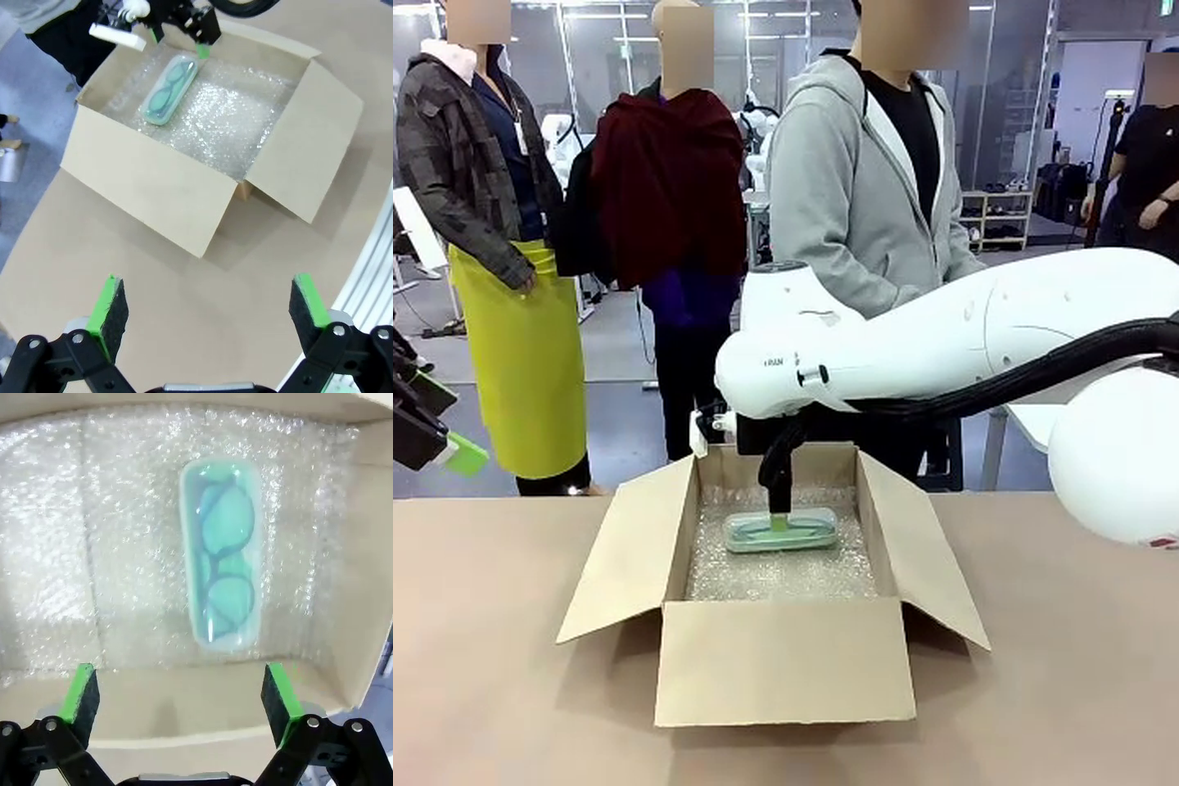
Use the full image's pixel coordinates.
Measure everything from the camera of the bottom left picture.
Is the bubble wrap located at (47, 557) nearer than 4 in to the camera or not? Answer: No
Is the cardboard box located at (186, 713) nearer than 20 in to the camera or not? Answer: Yes
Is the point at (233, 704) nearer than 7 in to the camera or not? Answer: No
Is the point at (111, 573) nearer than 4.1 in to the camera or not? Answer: No
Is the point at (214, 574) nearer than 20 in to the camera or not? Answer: Yes
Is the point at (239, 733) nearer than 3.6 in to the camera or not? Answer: No
